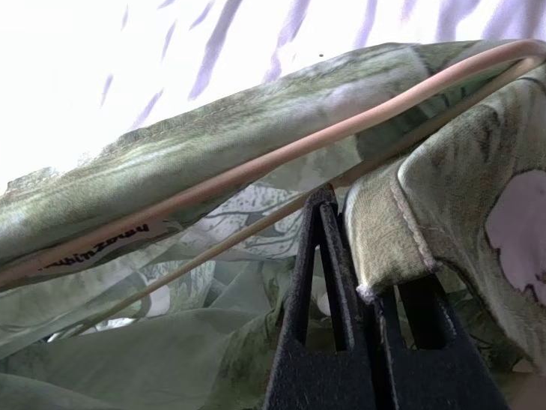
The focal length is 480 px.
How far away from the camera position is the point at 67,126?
1.776 feet

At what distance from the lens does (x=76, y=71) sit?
530mm

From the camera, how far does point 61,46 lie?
540 millimetres

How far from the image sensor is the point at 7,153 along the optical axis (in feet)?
1.978

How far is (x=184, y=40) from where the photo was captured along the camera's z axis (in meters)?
0.446

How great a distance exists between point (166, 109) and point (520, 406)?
377 mm

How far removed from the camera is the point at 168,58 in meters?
0.458

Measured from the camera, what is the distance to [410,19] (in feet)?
1.089

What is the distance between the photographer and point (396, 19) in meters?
0.338

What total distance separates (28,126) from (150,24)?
0.695 ft

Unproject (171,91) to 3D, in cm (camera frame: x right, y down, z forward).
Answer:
(-9.2, -10.3, 45.8)

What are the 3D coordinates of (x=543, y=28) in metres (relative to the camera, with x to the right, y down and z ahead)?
(0.167, -0.109, 0.288)

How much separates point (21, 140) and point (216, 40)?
29.7 centimetres

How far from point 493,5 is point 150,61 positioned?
0.307 m

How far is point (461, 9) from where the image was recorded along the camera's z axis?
31.3cm

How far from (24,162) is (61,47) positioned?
0.142m

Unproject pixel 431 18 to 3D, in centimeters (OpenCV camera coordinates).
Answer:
(10.8, -12.6, 32.4)
